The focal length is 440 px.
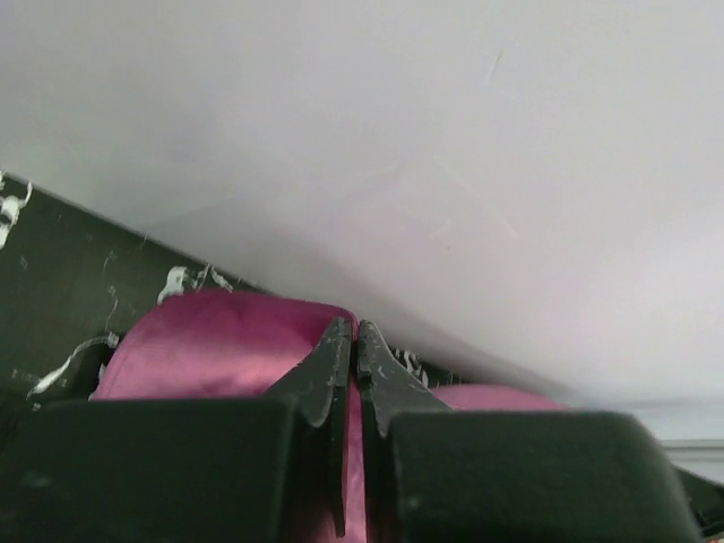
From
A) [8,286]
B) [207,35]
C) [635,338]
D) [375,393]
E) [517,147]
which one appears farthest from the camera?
[635,338]

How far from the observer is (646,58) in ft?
0.43

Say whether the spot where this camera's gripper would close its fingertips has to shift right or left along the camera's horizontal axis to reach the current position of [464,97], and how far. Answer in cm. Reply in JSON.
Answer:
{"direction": "right", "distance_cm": 3.6}

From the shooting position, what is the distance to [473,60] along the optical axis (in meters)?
0.14

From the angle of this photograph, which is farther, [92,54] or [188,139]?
[188,139]

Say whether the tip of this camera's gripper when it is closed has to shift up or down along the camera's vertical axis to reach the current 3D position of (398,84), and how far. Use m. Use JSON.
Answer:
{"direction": "up", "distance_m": 0.084}

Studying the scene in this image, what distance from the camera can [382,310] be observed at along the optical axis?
1.084ft

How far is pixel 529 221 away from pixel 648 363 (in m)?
0.27

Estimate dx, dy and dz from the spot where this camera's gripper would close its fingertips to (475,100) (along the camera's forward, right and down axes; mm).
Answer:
(1, 40, -79)

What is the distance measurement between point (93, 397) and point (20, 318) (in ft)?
0.16

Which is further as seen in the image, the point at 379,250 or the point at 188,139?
the point at 379,250

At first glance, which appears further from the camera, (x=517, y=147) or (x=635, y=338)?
(x=635, y=338)

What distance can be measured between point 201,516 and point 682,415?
0.69 metres

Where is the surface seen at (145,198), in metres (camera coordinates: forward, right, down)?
(0.223, -0.111, -0.039)

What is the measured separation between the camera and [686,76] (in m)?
0.14

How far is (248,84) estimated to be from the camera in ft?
0.50

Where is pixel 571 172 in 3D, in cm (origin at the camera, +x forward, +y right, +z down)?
(17.8, 8.4, -4.2)

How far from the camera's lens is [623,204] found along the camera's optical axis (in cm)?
19.2

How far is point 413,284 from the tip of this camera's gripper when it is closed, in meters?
0.14

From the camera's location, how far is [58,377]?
8.12 inches

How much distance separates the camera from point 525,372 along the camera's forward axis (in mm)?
450

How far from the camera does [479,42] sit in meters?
0.13

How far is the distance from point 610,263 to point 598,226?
0.132ft

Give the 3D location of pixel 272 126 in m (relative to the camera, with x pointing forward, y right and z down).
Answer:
(0.170, -0.035, -0.058)

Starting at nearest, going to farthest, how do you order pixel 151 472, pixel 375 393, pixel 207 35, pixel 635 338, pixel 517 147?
pixel 151 472, pixel 375 393, pixel 207 35, pixel 517 147, pixel 635 338

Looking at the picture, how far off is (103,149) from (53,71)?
4.0cm

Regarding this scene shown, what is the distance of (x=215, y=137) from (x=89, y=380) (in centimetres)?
13.7
